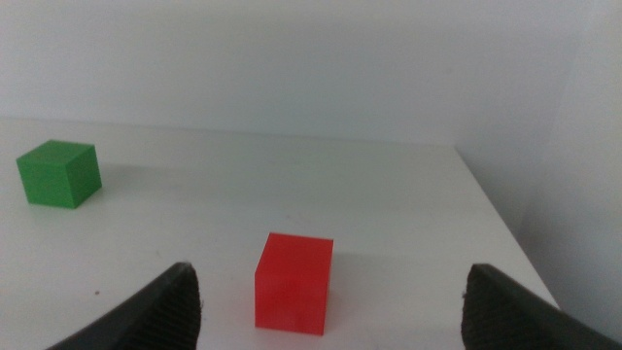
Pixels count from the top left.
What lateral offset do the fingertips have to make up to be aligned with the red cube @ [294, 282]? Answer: Left: 18mm
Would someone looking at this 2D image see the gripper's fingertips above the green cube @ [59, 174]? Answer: No
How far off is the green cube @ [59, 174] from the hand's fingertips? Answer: ~400mm
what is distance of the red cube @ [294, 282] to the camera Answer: ~299mm
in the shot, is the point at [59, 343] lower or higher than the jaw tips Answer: Lower
